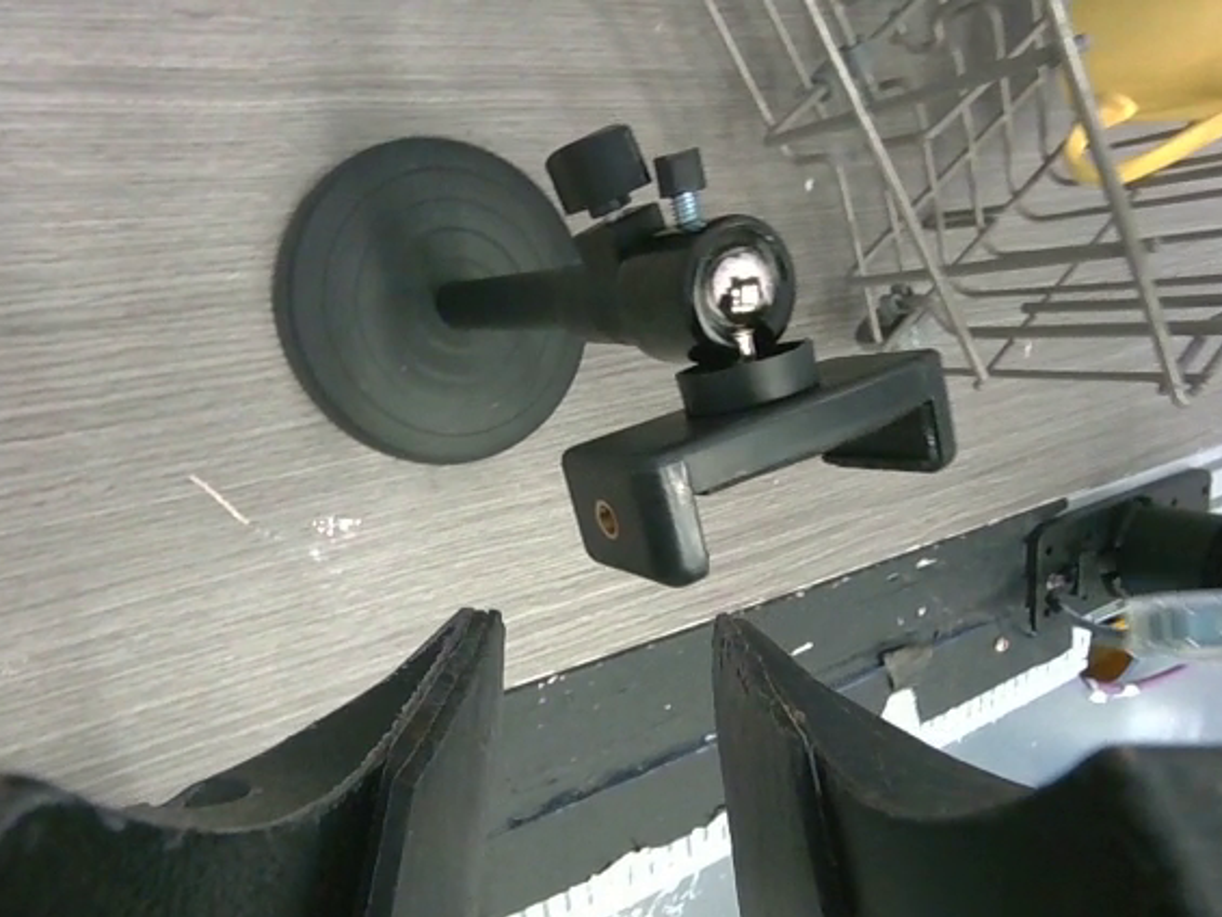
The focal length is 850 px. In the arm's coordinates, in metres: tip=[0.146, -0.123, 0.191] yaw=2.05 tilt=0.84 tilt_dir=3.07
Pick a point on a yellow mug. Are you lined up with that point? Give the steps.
Yellow mug: pixel (1212, 65)
Where the gripper would land, going straight down: (354, 490)
Offset right in the picture ≈ 0.320 m
Offset up in the picture ≈ 0.163 m
Picture right, in the arm's axes = (cos(yaw), sin(yaw)) = (cos(2.05), sin(2.05)) = (-0.461, 0.887)
Picture up, in the arm's axes = (-sin(yaw), cos(yaw)) = (-0.887, -0.461)
Move = offset right * picture right + offset up * picture up = 0.320 * (-0.461, 0.887) + 0.163 * (-0.887, -0.461) = (-0.292, 0.209) m
Goal = tip + move = (0.146, -0.123) + (-0.292, 0.209) = (-0.146, 0.086) m
Distance to move = sqrt((-0.292)^2 + 0.209^2) = 0.359 m
Lined up (within 0.02 m)? 0.359 >= 0.02, so no
